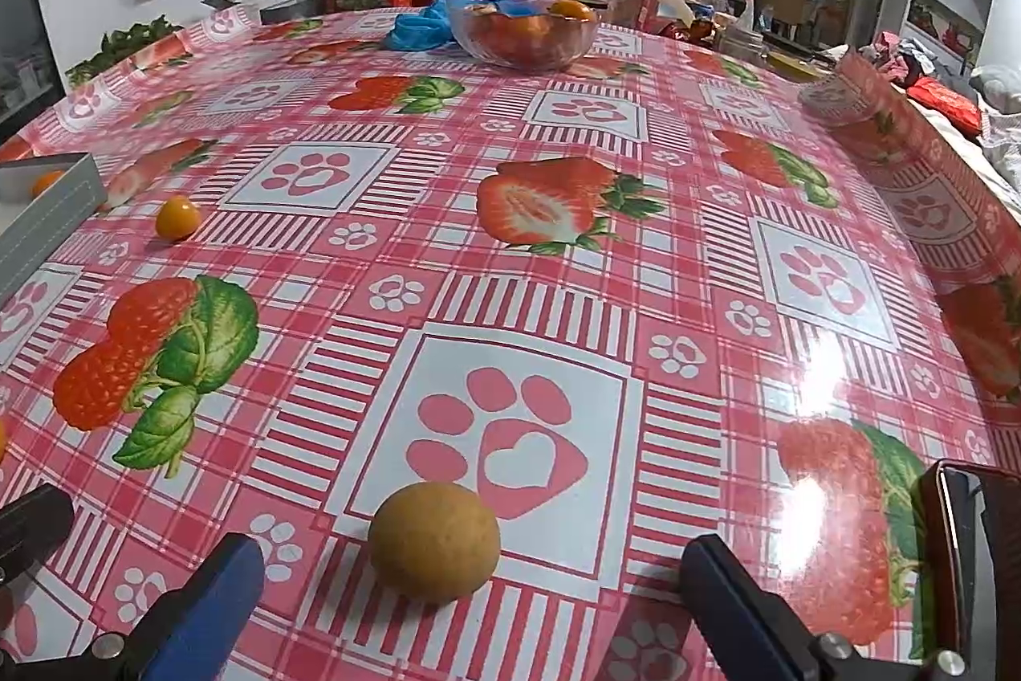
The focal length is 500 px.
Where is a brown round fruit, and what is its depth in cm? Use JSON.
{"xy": [435, 539], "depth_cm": 9.2}
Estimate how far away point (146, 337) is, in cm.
15.8
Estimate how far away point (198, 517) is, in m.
0.118
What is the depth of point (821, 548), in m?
0.111
